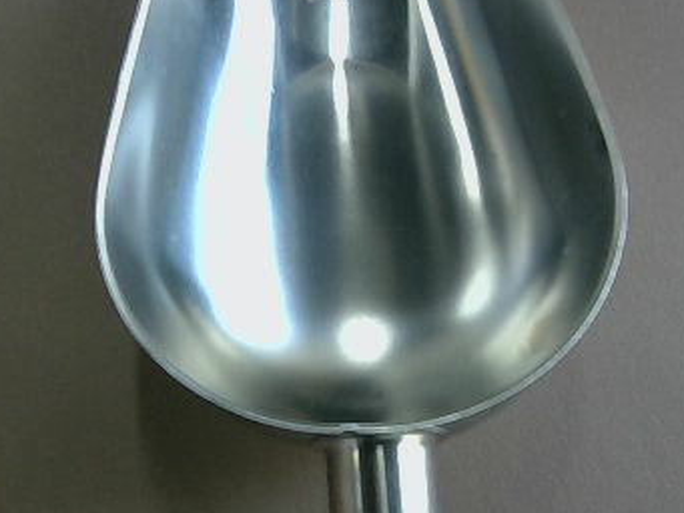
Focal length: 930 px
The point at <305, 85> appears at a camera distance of 194mm.
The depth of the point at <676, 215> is 209mm.
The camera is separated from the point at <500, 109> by 182mm.
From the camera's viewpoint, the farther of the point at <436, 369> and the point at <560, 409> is the point at <560, 409>.
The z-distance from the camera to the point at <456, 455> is 196mm.
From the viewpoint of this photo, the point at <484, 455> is 196mm away.
